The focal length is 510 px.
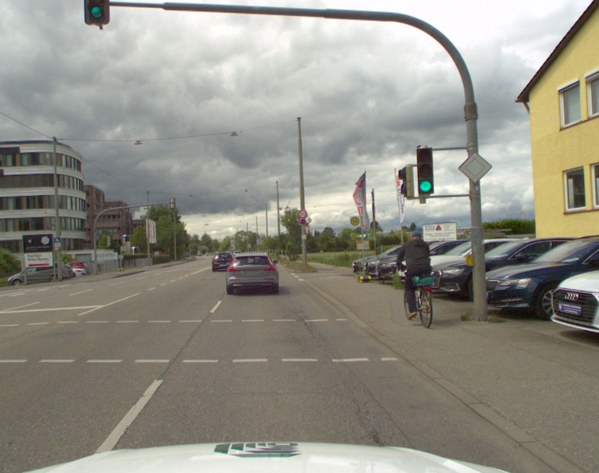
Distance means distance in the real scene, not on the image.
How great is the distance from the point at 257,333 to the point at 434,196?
408 cm

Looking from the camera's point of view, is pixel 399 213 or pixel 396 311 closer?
pixel 396 311

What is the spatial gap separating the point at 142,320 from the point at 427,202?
663 centimetres

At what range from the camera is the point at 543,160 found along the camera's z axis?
2317cm

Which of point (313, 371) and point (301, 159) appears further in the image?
point (301, 159)

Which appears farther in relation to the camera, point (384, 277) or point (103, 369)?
point (384, 277)

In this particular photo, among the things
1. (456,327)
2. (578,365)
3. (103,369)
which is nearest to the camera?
(578,365)

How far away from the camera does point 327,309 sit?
1328cm

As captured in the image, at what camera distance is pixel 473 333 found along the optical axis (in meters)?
8.24

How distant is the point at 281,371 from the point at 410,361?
180 centimetres

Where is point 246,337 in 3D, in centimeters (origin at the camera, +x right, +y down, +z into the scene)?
(-100, 178, 912)

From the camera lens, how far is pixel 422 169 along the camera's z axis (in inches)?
368

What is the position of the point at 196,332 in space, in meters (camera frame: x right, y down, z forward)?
(-2.00, 1.82, 9.54)

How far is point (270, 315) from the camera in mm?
12115

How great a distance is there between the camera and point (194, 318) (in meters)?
11.7

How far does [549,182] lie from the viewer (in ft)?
75.0

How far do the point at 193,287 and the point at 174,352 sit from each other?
14614 mm

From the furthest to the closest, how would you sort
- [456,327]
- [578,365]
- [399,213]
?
[399,213] → [456,327] → [578,365]

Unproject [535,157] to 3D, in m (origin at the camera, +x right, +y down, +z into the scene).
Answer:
(10.15, -3.41, 23.74)

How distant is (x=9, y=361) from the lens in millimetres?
6987

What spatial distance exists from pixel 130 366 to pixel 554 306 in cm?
613

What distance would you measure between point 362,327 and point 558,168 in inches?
623

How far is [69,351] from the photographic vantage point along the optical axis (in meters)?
7.73
